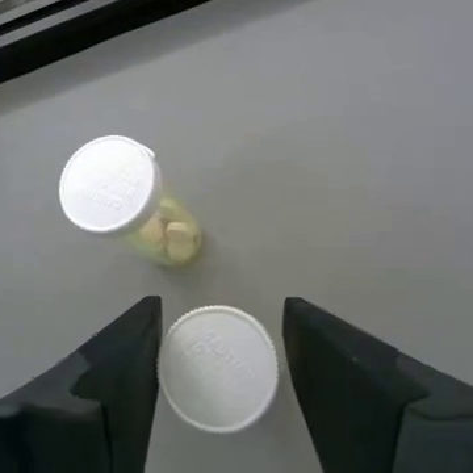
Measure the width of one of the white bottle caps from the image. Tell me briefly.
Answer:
roughly 2.5 centimetres
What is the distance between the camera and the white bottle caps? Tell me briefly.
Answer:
It's roughly 9.0 centimetres from the lens.
